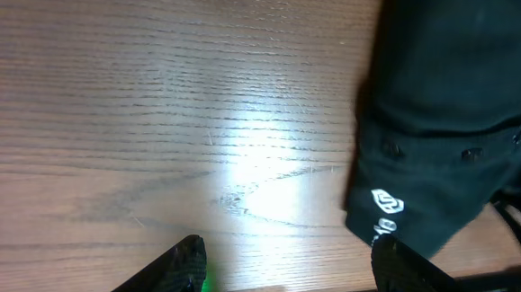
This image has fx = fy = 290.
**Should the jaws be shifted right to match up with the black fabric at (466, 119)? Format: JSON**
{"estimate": true}

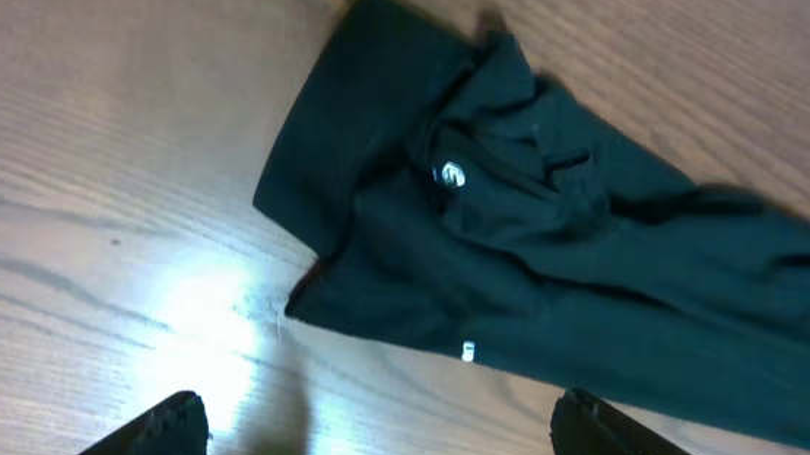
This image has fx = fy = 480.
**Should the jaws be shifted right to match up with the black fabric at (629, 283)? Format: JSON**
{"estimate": true}

